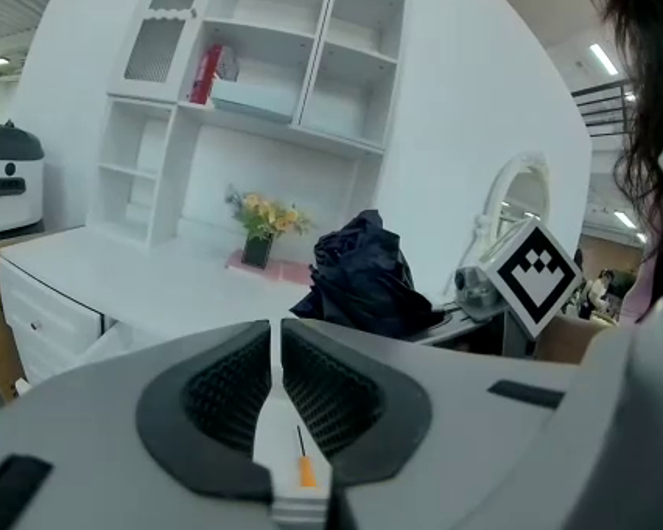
1. Less than 10 inches between the lens and point column 382, row 2?
No.
2. Which is closer to the camera if you compare point column 196, row 383 and point column 123, row 115?
Point column 196, row 383.
3. If I'm looking through this camera, how far away is point column 288, row 5? In inches, please. A rough figure will do. Don't use digits.
Twenty-four inches.
